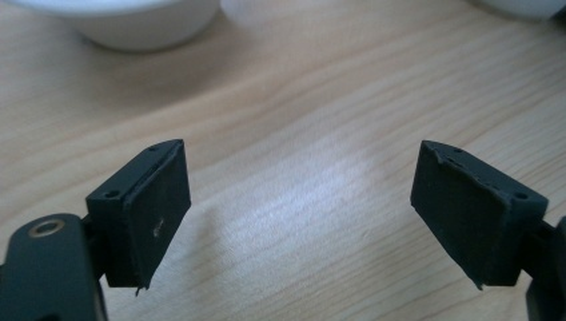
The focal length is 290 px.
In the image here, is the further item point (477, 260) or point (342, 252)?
point (342, 252)

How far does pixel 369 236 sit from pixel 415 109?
0.246 ft

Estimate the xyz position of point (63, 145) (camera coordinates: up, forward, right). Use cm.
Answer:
(0.7, 13.6, -10.4)

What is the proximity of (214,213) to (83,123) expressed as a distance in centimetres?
8.2

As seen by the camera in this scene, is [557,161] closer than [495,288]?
No

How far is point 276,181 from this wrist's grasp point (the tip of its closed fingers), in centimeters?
2.4

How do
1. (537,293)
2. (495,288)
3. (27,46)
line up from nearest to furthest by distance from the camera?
(537,293)
(495,288)
(27,46)

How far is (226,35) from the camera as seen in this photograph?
0.174m

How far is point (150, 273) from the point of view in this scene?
0.076 meters

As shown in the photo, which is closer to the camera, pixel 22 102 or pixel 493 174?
pixel 493 174

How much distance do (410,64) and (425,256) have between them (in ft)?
0.354

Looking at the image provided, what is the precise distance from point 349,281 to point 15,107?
17.9 cm

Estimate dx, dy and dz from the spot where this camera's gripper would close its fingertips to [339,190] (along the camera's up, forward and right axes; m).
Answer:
(-0.011, 0.017, 0.015)

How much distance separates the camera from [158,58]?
0.537 ft

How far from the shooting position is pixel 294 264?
114 mm

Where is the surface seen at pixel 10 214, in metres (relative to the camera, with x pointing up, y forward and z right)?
(-0.022, 0.120, -0.113)

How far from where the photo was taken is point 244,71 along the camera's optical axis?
6.32 inches

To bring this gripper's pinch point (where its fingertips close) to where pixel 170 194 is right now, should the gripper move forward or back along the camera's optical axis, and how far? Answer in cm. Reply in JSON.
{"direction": "back", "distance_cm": 2.3}

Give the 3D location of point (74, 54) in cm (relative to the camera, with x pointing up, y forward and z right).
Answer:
(6.1, 16.3, -11.9)

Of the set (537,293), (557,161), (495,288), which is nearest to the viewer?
(537,293)

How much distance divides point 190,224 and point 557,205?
0.527 feet

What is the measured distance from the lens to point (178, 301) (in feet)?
0.350

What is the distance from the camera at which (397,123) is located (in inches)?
5.79

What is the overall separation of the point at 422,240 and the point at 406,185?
0.025m

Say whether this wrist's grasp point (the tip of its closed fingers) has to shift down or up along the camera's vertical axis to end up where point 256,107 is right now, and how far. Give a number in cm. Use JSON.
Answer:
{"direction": "up", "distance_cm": 2.9}

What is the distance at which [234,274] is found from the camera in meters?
0.112

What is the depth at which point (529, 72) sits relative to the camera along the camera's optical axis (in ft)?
0.547
